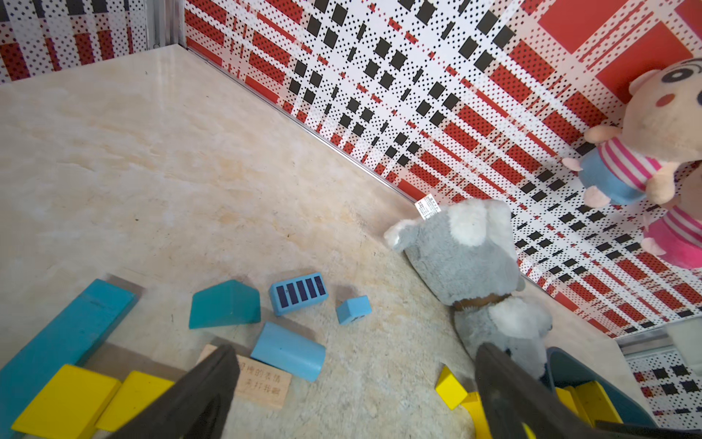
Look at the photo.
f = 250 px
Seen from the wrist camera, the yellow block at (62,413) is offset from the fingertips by 6 in to the left.
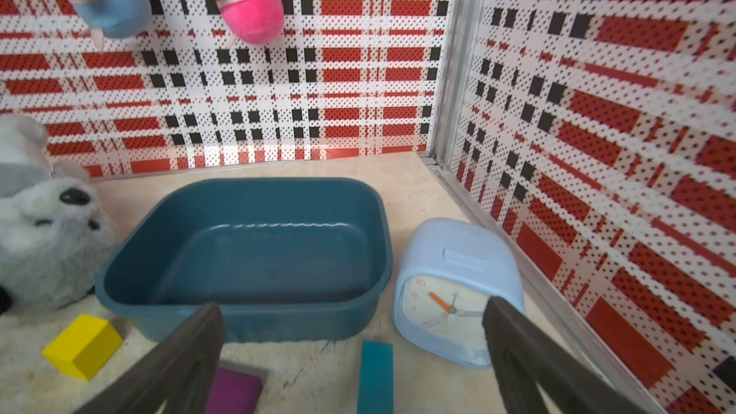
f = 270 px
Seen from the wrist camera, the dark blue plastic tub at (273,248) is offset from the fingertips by 4 in to the left.
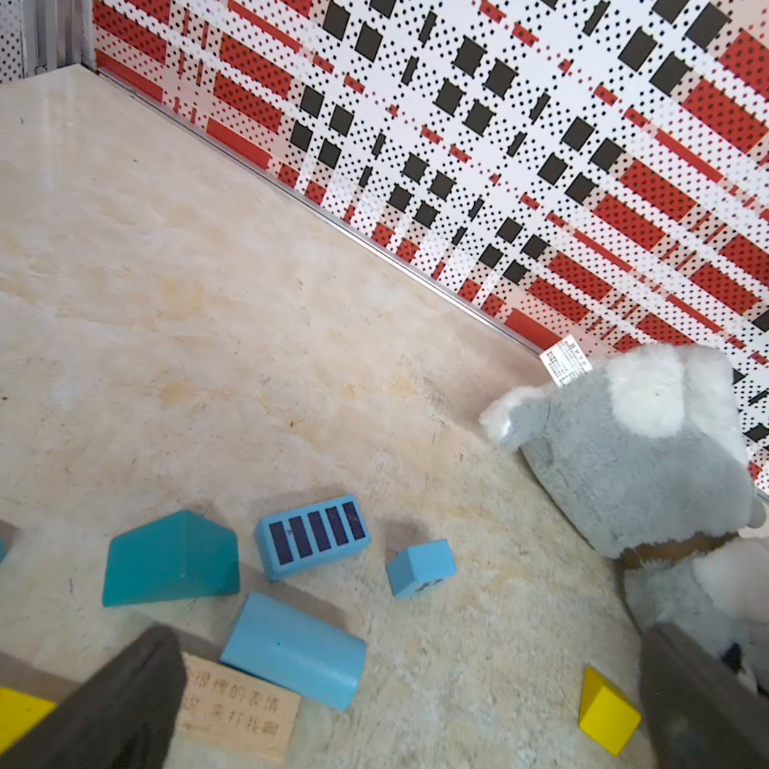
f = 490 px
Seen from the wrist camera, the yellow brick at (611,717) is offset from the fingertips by 5 in to the right.
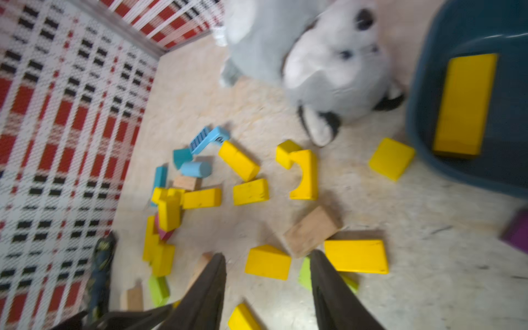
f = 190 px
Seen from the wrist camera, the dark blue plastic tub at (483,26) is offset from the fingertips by 8 in to the right.
